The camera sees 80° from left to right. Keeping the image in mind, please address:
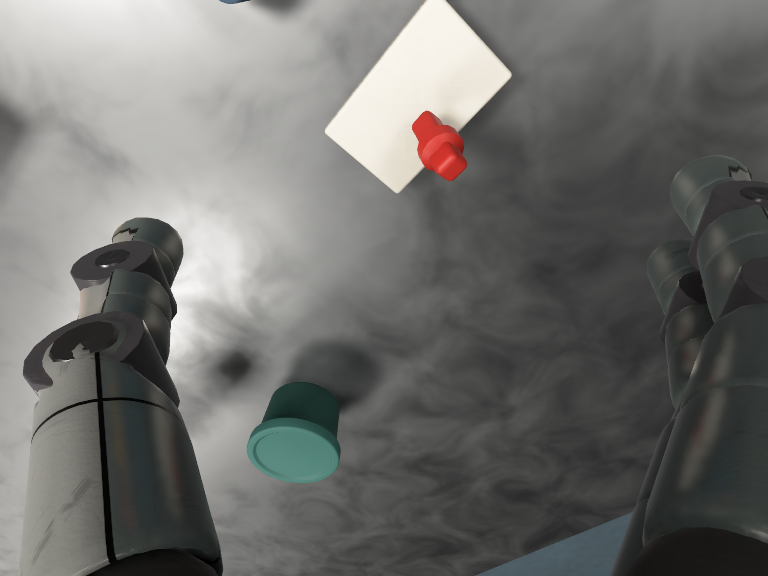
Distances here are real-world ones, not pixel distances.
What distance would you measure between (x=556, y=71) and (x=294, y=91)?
0.134m

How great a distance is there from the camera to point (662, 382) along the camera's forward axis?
347 mm

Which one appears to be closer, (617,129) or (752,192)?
(752,192)

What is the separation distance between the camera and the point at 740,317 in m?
0.064

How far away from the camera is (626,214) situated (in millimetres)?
270

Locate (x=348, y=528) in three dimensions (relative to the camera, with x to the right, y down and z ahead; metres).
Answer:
(-0.039, 0.264, 0.500)

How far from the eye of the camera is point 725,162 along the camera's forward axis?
106 mm

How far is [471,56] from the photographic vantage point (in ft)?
0.688

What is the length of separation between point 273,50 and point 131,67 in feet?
0.252

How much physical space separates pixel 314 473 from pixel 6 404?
28.9 centimetres

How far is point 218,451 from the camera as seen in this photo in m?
0.430

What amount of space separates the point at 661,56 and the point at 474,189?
109 millimetres

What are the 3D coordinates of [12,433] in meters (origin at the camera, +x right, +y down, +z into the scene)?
(-0.352, 0.138, 0.430)

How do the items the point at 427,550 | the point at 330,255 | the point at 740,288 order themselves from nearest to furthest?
the point at 740,288 < the point at 330,255 < the point at 427,550

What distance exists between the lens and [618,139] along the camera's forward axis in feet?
0.805

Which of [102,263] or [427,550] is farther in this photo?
[427,550]

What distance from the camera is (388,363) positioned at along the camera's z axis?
1.152ft

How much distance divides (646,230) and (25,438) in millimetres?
555

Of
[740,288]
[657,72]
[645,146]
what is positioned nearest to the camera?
[740,288]

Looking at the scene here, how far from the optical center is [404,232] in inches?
11.21

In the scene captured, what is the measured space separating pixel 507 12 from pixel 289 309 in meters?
0.222

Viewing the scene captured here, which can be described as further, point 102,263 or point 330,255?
point 330,255

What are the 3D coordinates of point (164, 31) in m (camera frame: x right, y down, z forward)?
(-0.109, -0.128, 0.227)
